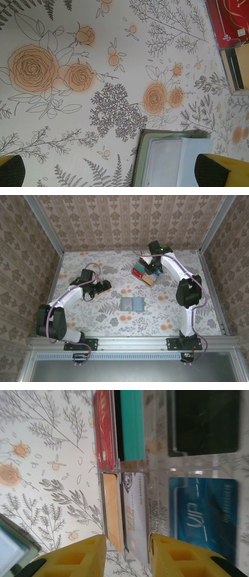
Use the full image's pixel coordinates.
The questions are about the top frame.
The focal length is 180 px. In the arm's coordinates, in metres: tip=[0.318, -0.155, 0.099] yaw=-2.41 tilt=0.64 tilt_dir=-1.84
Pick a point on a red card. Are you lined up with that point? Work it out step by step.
Red card: at (231, 11)
Spot straight below the gripper: (59, 126)
Error right in the image ≈ 0.236 m
Error up in the image ≈ 0.131 m
Image right, in the arm's axes = (cos(yaw), sin(yaw)) = (cos(-2.41), sin(-2.41)) = (-0.744, -0.668)
Image up, in the arm's axes = (-sin(yaw), cos(yaw)) = (0.668, -0.744)
Move = error right × image right + error up × image up = 0.236 × (-0.744, -0.668) + 0.131 × (0.668, -0.744) = (-0.088, -0.255) m
Goal = tip + move = (0.318, -0.155) + (-0.088, -0.255) = (0.230, -0.410) m
Distance to move = √((-0.088)² + (-0.255)²) = 0.270 m
Lined up (within 0.02 m)? 0.270 ≥ 0.02, so no
